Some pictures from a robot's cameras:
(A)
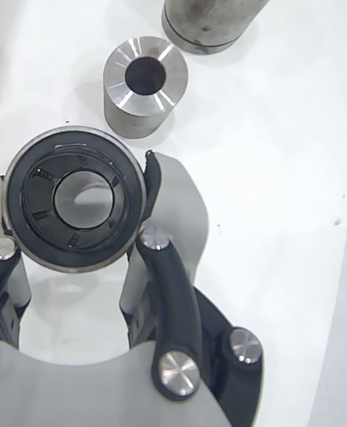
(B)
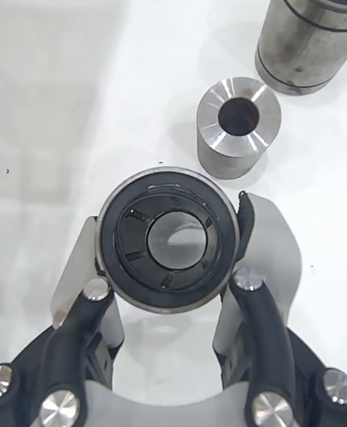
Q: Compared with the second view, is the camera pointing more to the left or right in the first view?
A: right
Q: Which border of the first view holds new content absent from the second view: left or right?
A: right
